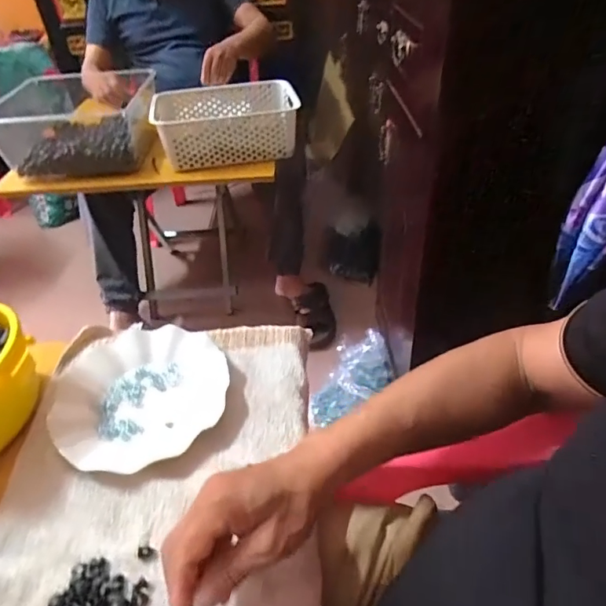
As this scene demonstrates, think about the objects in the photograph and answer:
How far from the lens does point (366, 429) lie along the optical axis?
0.38 metres

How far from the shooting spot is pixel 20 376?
0.46m

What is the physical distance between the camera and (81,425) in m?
0.50

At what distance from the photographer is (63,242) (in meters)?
1.75

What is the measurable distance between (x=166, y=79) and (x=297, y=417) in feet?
4.46

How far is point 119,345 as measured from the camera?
56.7cm

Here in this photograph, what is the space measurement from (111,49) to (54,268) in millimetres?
791

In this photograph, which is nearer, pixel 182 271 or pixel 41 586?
pixel 41 586

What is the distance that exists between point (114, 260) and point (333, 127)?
0.98m

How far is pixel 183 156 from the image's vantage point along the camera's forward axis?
965mm

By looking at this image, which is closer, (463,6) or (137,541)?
(137,541)

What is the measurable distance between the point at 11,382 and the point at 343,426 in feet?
1.04

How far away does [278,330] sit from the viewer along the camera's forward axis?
600 millimetres

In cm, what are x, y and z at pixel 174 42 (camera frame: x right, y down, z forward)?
(-40.6, -82.2, 142.2)

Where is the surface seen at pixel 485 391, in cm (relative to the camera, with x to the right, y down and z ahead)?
(16.0, 7.7, 40.8)

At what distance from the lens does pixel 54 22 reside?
1.62 meters

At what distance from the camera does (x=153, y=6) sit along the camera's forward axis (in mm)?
1384

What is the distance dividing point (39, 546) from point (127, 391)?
0.536 feet

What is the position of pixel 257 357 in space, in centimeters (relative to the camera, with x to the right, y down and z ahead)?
(-5.5, 6.6, 56.8)

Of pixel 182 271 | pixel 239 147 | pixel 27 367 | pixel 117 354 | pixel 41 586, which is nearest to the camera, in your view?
pixel 41 586

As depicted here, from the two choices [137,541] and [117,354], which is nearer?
[137,541]

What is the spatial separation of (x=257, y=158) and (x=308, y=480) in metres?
0.78

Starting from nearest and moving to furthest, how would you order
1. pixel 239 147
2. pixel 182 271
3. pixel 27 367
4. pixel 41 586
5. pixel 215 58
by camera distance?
pixel 41 586
pixel 27 367
pixel 239 147
pixel 215 58
pixel 182 271
